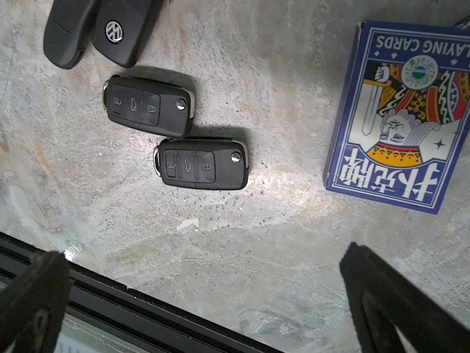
what correction lines the end effector up with the loose keys at (149,106)? horizontal and vertical
(Unit: millimeters) Positive means right and down. Answer: (-40, -23)
What is the depth gap between the gripper fingertips and the loose keys at (149,106), along the approach direction only? (Unit: millimeters) Answer: 118
